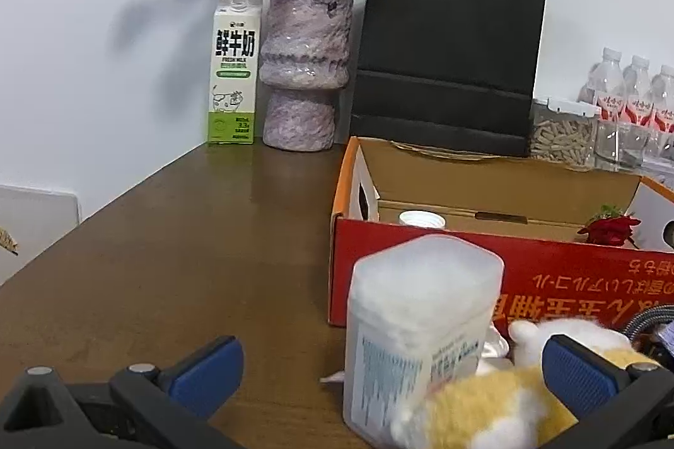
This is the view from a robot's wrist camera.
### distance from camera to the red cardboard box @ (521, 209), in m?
Around 0.491 meters

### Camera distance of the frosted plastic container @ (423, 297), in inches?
Around 6.9 inches

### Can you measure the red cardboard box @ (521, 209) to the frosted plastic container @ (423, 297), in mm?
Around 343 millimeters

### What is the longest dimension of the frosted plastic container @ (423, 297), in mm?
Around 100 millimeters

